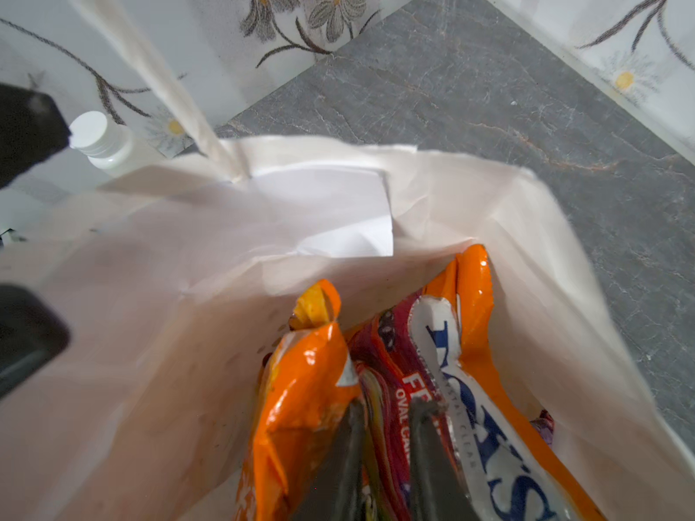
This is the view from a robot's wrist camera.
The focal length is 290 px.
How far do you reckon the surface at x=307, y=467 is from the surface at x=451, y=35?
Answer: 49.6 centimetres
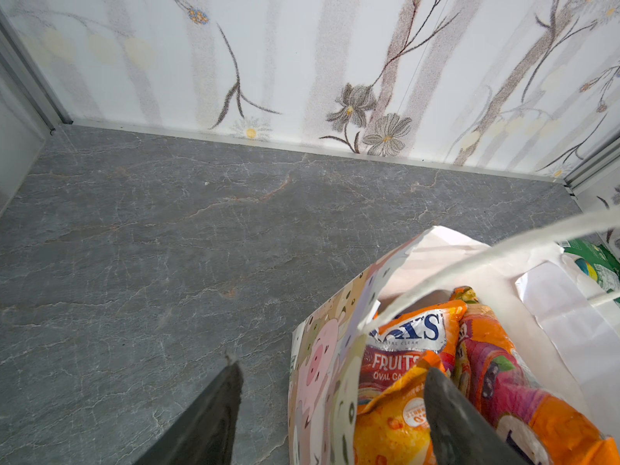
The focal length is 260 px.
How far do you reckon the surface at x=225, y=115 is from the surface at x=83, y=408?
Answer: 43.2 centimetres
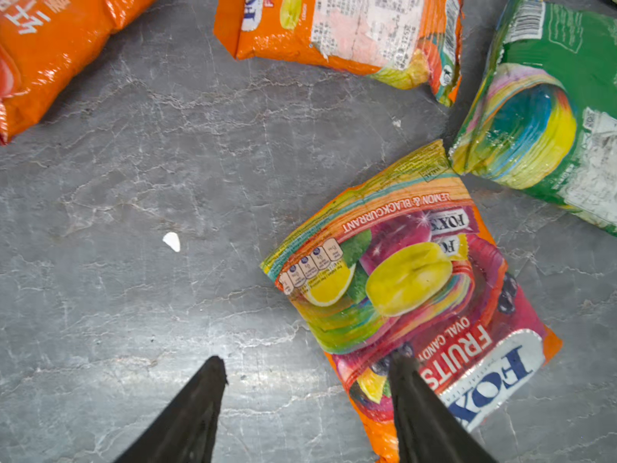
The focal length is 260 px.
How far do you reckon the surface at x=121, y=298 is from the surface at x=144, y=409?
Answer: 6.4 centimetres
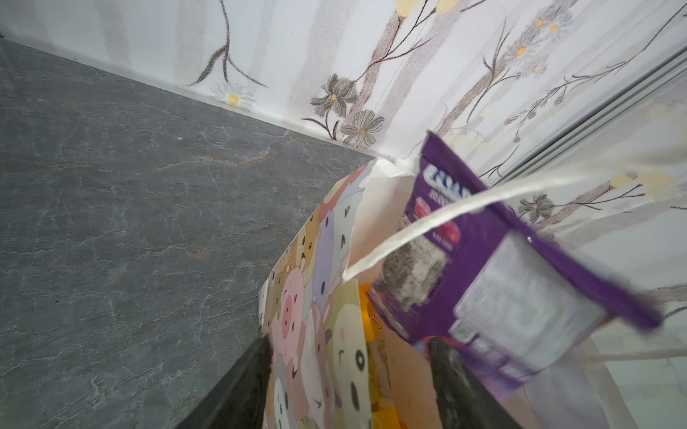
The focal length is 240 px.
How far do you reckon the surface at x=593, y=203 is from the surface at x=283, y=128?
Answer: 84.3 centimetres
